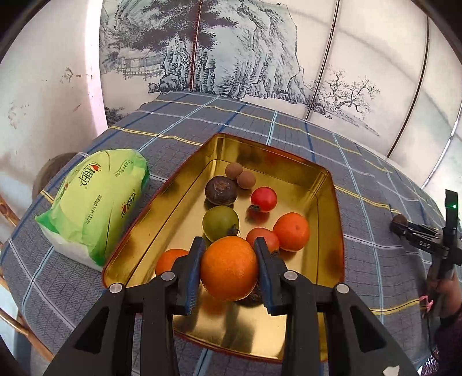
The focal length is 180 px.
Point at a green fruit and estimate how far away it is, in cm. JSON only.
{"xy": [220, 221], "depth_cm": 15.6}
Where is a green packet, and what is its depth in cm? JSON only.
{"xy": [84, 224], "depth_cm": 10.9}
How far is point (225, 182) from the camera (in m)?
0.206
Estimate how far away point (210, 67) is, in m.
0.541
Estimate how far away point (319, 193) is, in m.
0.237
